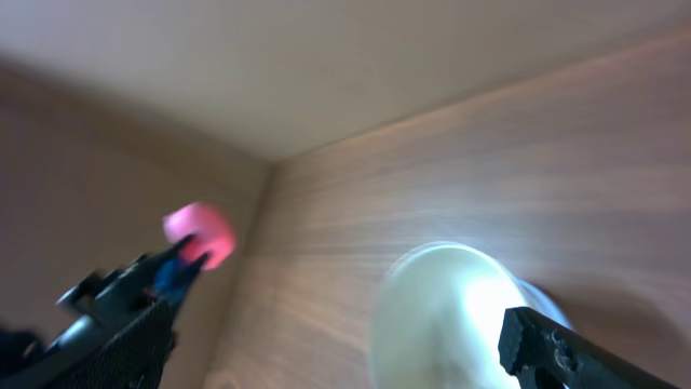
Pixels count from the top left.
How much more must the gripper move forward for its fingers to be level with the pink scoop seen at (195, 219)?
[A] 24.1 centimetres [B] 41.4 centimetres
A
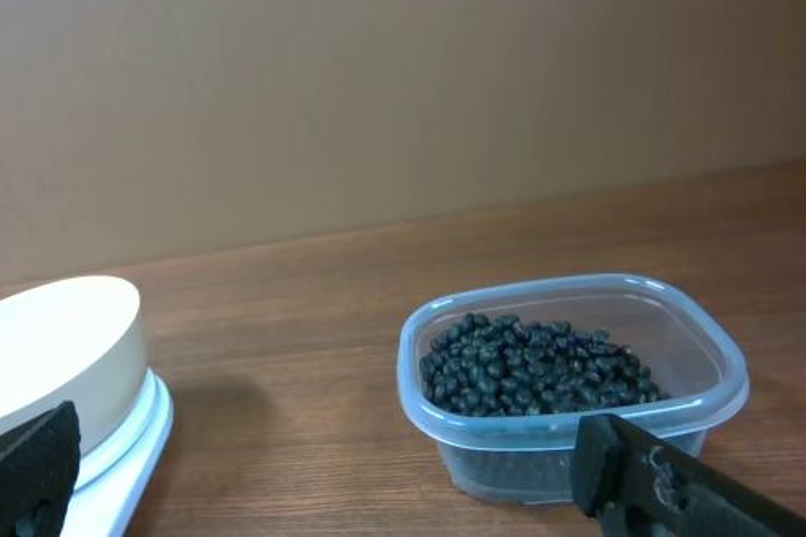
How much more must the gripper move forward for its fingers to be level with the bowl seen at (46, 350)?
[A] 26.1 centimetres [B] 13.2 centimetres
A
